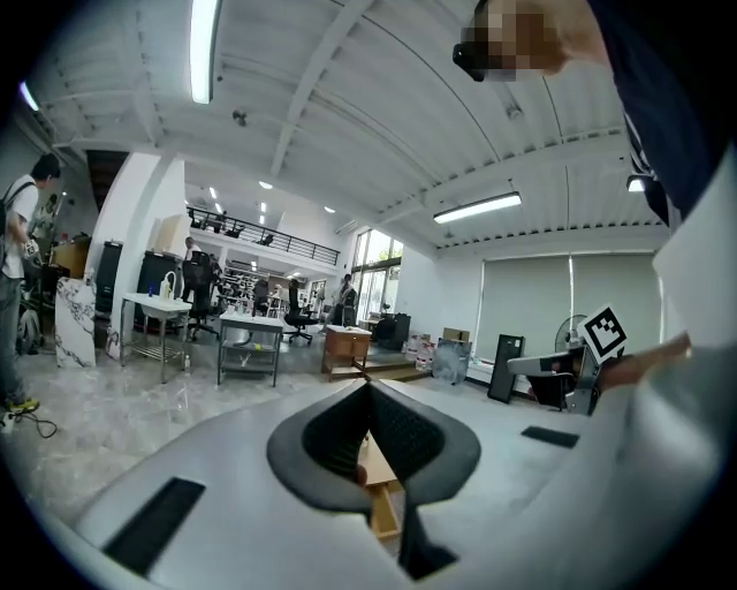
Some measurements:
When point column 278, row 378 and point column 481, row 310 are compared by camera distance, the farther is point column 481, row 310.
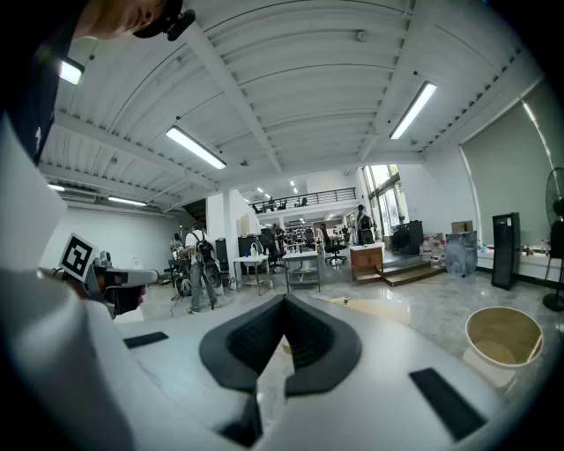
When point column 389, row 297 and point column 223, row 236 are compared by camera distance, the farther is point column 223, row 236.
